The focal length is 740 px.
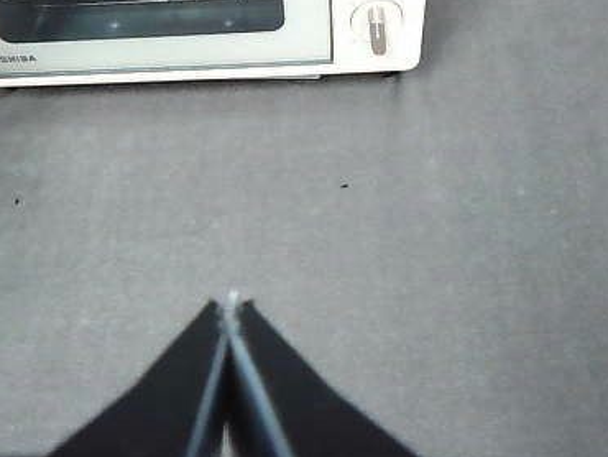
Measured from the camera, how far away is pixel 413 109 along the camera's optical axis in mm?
579

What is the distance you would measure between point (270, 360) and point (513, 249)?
1.405 ft

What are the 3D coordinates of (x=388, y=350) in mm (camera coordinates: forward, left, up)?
(473, -52, -75)

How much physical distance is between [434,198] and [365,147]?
2.58 inches

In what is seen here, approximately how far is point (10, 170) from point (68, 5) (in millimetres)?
137

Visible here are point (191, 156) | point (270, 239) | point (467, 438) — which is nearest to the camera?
point (467, 438)

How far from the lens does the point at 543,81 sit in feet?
1.93

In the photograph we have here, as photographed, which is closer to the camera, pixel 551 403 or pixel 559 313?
pixel 551 403

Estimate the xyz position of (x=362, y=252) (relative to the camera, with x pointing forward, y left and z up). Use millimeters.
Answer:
(511, -39, -16)

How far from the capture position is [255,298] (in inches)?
19.47

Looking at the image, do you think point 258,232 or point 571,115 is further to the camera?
point 571,115

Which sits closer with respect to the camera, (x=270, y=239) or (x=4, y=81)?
(x=270, y=239)

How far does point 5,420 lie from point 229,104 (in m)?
0.28

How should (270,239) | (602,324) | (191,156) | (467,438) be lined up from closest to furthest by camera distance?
(467,438) → (602,324) → (270,239) → (191,156)

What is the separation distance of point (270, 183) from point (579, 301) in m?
0.22

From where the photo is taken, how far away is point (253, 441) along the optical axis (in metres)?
0.10

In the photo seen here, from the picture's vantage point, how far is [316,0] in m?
0.51

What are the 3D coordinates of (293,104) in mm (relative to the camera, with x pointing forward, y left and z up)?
(587, 8, 99)

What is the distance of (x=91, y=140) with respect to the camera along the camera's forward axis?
572 mm

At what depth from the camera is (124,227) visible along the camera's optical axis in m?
0.53

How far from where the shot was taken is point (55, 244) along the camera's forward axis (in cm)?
52.1

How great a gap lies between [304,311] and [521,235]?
0.509 feet

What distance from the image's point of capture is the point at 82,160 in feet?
1.84
